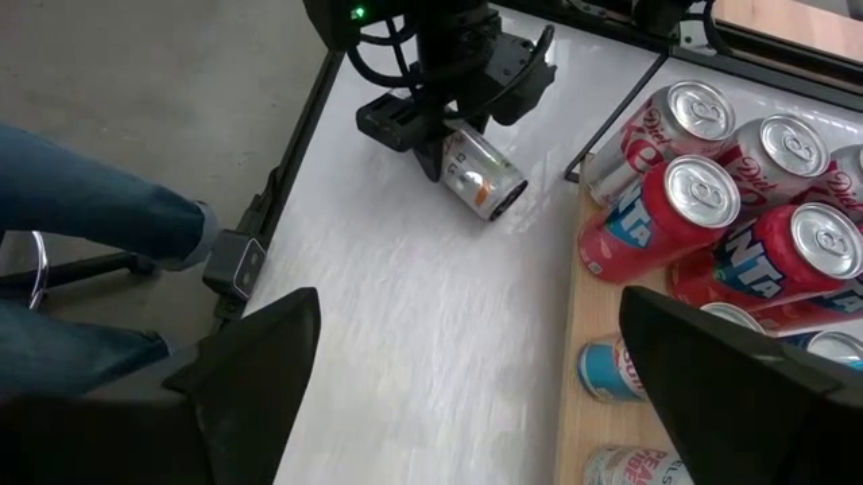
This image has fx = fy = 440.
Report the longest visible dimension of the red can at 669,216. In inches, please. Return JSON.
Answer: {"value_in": 4.8}
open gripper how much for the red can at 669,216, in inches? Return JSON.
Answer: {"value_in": 2.3}
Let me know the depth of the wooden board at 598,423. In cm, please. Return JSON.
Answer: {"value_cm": 33.9}
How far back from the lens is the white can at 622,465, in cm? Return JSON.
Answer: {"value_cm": 28.7}
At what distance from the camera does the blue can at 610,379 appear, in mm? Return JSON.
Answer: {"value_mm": 305}
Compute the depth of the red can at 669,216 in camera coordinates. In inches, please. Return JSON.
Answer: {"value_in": 11.1}
